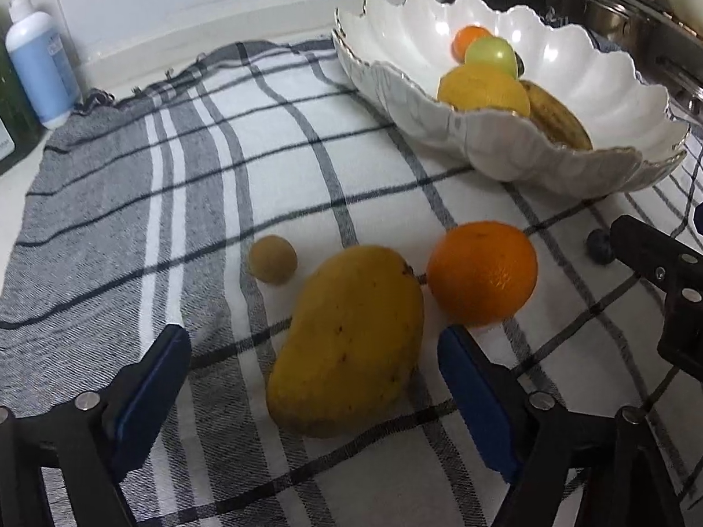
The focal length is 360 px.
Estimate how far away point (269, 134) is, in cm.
24.9
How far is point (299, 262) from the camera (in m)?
0.174
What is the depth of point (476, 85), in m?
0.177
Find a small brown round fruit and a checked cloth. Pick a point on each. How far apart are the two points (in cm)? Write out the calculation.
Small brown round fruit: pixel (273, 259), depth ≈ 15.7 cm
Checked cloth: pixel (202, 187), depth ≈ 21.6 cm
Offset in the image plane ≈ 6.6 cm
Depth offset = 21.6 - 15.7 = 5.9 cm
Distance = √(offset in the image plane² + depth offset²) = √(6.6² + 5.9²) = 8.9 cm
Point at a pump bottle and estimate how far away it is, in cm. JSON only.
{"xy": [40, 65], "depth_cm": 25.3}
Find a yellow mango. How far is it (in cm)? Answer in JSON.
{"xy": [347, 337], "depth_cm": 11.1}
